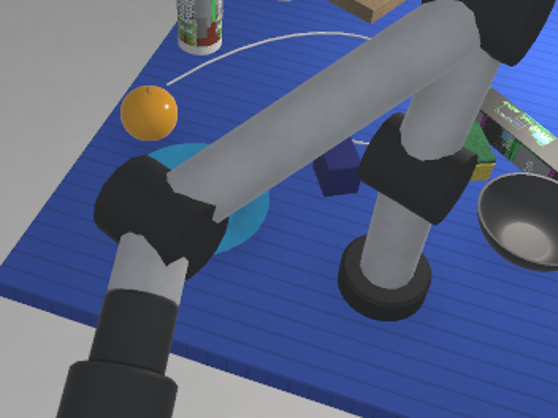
Depth check: is pixel 441,171 in front of pixel 528,102 from the camera's point of view?
(A) No
(B) Yes

B

Estimate the camera's range to the box at 525,140.
(A) 20.8cm
(B) 34.6cm
(C) 57.5cm
(D) 95.5cm

D

Of the two, pixel 151,168 and pixel 503,102, which one is farther back?
(A) pixel 503,102
(B) pixel 151,168

A

Camera distance of the bowl at 536,222?
(A) 25.8cm
(B) 91.1cm
(C) 48.5cm
(D) 171.1cm

B

In terms of depth, which comes first from the camera: pixel 61,415 or pixel 528,208?
(A) pixel 61,415
(B) pixel 528,208

A

Say how far the bowl at 536,222 is from the box at 525,140.
(A) 5.8cm
(B) 11.4cm

B

